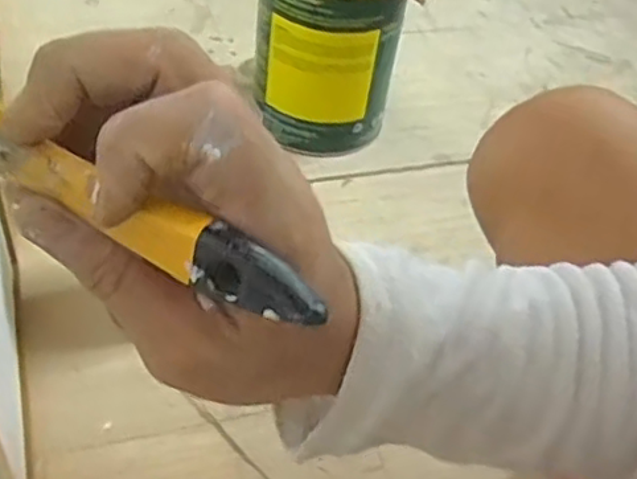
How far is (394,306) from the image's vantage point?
0.849ft

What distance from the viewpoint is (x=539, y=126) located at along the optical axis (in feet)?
1.472

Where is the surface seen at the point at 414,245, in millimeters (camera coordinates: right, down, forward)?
(104, 7, 841)

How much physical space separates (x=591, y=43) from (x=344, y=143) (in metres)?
0.501

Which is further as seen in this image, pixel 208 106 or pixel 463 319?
pixel 463 319

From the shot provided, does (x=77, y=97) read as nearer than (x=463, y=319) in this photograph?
Yes

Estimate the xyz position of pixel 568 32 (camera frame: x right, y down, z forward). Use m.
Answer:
(0.382, -0.315, 1.201)

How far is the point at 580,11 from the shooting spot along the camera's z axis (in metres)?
1.232

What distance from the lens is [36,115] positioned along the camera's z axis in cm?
19.5

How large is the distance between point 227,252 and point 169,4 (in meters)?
1.050

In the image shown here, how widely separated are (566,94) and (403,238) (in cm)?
39.4

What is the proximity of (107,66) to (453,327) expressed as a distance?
0.477 feet

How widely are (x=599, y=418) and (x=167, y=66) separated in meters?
0.212

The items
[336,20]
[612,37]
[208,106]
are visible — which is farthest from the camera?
[612,37]

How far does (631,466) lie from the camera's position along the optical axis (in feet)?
1.028

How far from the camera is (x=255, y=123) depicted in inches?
7.50

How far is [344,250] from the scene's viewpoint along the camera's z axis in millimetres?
265

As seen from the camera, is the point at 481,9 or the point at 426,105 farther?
the point at 481,9

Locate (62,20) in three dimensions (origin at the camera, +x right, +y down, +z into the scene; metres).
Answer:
(-0.359, -0.306, 1.083)

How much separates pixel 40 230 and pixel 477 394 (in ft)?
0.524

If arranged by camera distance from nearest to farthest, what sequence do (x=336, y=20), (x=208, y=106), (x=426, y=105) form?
(x=208, y=106) < (x=336, y=20) < (x=426, y=105)

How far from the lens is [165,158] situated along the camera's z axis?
17.9cm

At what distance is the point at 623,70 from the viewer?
115.2 centimetres
